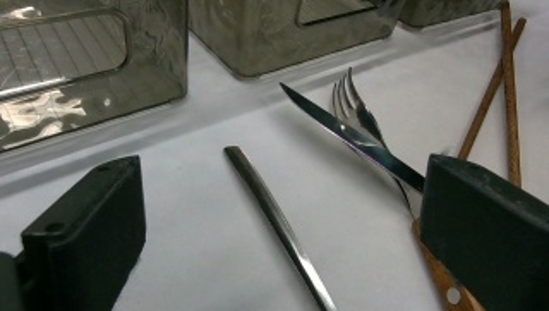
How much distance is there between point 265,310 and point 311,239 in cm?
3.8

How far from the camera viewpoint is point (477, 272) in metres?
0.081

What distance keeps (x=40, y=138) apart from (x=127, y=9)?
7.5 centimetres

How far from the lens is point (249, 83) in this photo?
0.768 ft

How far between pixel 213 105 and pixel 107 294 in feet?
0.503

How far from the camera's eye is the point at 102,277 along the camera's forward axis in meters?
0.070

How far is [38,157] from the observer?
169mm

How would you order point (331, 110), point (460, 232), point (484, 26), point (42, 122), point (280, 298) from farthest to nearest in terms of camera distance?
1. point (484, 26)
2. point (331, 110)
3. point (42, 122)
4. point (280, 298)
5. point (460, 232)

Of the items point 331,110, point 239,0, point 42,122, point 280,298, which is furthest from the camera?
point 331,110

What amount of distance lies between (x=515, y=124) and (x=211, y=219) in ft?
0.656

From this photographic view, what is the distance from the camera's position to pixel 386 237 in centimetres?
16.9

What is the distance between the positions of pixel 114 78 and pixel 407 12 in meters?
0.248

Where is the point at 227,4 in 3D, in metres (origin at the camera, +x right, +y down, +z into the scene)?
(-0.027, -0.087, 0.212)

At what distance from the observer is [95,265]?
0.219 ft

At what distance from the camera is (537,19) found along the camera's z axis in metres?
0.382

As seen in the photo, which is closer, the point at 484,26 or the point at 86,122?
the point at 86,122

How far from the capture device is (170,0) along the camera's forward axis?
16.7cm

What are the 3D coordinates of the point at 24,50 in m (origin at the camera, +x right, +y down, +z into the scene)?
(-0.153, -0.064, 0.218)

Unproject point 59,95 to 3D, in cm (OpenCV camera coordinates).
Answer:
(-9.8, -2.7, 16.3)

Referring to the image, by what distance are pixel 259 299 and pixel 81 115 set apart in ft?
0.397

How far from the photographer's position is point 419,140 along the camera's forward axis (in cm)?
22.1

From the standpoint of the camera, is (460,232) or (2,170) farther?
(2,170)

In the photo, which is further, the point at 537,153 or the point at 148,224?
the point at 537,153
